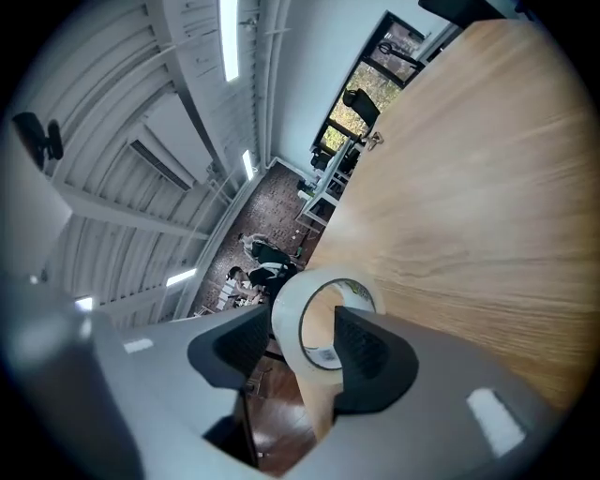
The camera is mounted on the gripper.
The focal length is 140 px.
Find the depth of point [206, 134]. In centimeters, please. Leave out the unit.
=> 158.9
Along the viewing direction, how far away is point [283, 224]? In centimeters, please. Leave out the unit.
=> 432.8
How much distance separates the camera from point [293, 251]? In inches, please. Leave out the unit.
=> 170.1
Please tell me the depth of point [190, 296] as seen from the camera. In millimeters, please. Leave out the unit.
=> 3418
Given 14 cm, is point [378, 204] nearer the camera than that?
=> Nope
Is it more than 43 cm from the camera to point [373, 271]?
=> Nope
